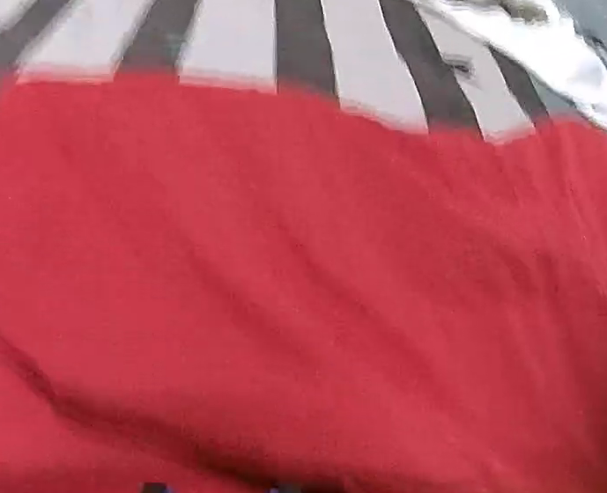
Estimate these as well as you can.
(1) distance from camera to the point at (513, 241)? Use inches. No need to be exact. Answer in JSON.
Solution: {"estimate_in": 9}
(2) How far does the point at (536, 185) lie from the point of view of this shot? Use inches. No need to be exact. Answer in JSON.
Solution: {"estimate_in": 10}
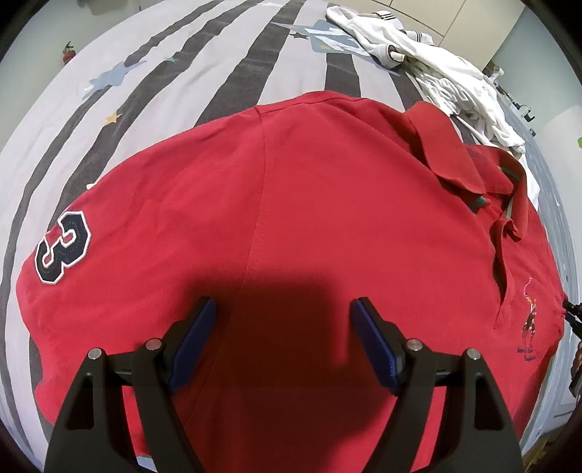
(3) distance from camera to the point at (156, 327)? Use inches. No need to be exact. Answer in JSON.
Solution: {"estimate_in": 4}
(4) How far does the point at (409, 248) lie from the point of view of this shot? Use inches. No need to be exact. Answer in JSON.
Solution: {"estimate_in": 5}
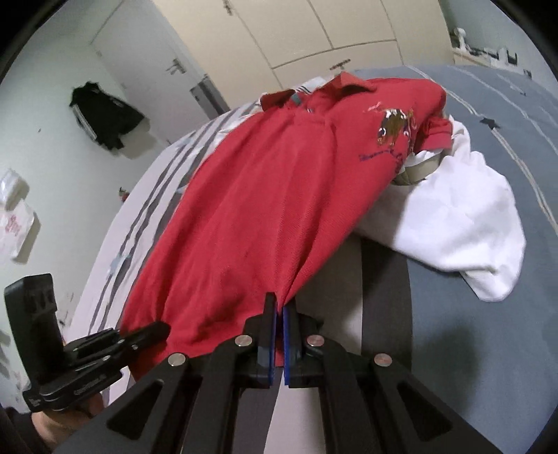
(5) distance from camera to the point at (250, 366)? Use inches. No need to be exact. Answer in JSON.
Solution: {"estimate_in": 3}
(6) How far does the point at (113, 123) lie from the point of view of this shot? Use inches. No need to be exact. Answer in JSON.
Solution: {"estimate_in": 52}
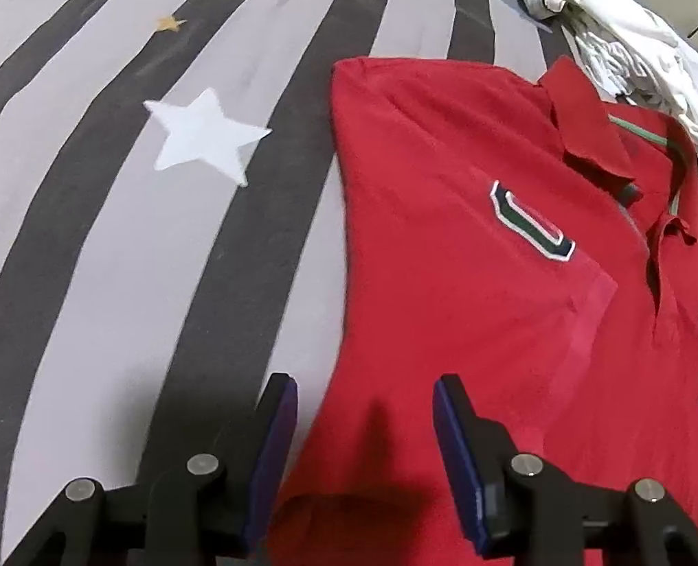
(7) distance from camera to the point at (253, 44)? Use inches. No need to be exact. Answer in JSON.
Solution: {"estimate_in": 9}
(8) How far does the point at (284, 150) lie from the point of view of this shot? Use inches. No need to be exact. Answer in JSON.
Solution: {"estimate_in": 8}
